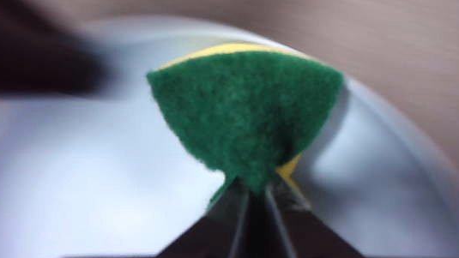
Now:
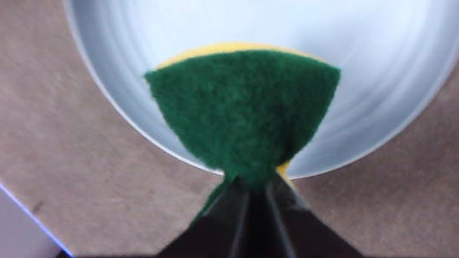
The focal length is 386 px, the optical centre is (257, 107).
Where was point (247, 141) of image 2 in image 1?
moved
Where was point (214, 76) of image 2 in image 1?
moved
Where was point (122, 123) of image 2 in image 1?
out of view
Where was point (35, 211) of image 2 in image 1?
out of view
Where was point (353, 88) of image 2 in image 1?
hidden
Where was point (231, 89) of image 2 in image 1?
moved
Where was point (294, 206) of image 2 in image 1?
on the gripper
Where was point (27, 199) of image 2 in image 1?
out of view
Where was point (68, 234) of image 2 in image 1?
out of view
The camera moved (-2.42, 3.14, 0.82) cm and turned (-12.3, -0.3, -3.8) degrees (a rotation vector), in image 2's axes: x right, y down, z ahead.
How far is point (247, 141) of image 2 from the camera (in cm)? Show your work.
Match in image 1: it moved, so can't triangulate
Depth ~ 12.3 cm
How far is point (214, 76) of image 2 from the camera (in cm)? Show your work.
Match in image 1: it moved, so can't triangulate
Depth ~ 13.0 cm
